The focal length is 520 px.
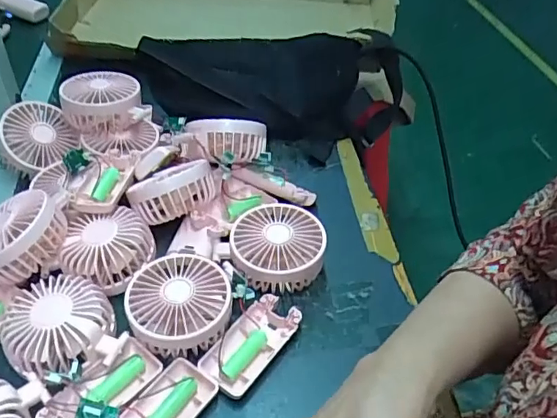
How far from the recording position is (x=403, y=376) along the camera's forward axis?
0.292 m

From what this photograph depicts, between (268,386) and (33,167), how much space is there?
0.347m

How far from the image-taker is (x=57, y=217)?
17.97 inches

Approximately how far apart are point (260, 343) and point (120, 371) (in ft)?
0.374

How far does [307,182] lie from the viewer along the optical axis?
58.6 centimetres

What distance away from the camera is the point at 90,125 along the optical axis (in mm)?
566

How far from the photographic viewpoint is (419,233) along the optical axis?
1589 mm

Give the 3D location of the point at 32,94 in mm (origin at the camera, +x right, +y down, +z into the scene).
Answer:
(-361, -168, 740)

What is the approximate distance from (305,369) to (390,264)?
0.147m

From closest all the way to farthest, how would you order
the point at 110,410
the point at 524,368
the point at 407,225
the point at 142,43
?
the point at 524,368 < the point at 110,410 < the point at 142,43 < the point at 407,225

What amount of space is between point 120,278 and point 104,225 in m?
0.053

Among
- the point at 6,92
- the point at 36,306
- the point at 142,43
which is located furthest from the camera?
the point at 142,43

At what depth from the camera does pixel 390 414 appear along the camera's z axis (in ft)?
0.901

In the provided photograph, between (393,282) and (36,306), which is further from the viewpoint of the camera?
(393,282)

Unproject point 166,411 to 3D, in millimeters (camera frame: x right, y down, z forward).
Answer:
(-83, 150, 381)

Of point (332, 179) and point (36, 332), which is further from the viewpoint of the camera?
point (332, 179)

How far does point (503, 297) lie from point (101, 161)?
1.285 feet

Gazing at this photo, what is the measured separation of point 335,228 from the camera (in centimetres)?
53.8

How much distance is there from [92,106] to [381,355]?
0.402m

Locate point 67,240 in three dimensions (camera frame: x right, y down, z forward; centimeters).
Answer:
(-19.4, 2.9, 46.5)

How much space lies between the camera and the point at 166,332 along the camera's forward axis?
16.79 inches

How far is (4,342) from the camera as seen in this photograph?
0.398m

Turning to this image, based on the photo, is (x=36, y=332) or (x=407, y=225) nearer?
(x=36, y=332)
